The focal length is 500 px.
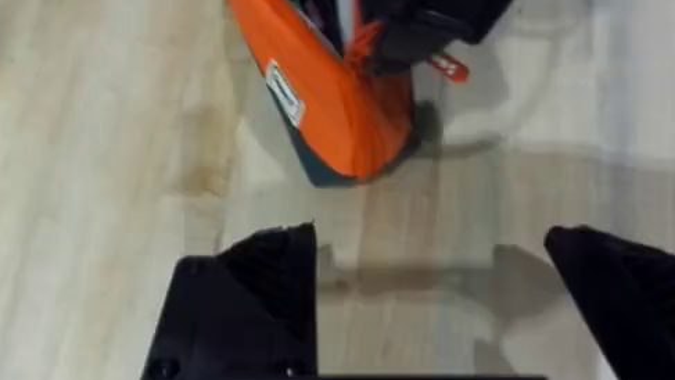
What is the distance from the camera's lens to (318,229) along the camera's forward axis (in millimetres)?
322

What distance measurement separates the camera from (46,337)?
0.318 m

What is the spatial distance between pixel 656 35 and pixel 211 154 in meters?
0.304

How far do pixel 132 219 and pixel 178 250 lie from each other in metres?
0.040

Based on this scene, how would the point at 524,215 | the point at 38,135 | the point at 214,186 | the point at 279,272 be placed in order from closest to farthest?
the point at 279,272, the point at 524,215, the point at 214,186, the point at 38,135

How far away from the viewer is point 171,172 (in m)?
0.342

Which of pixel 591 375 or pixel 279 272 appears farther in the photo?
pixel 591 375

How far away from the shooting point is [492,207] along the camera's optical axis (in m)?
0.316

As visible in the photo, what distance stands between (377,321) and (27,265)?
23.8 cm

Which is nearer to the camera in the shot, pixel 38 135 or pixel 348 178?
pixel 348 178

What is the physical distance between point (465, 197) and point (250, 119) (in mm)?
153

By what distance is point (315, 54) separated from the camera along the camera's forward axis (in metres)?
0.249

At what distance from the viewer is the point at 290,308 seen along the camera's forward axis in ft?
0.478

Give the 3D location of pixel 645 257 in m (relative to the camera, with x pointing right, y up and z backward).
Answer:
(0.097, -0.021, -0.163)

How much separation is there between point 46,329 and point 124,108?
15.9 cm

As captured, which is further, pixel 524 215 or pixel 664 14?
pixel 664 14

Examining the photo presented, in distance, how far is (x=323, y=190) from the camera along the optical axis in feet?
1.079

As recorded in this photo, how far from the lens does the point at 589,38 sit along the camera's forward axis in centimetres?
34.3

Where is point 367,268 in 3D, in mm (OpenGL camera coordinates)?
(19, -48, -312)

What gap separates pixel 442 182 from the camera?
323 millimetres

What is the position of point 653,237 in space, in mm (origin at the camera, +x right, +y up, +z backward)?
(184, -28, -302)

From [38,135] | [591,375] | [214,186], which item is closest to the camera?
[591,375]

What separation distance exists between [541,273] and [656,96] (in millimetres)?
137
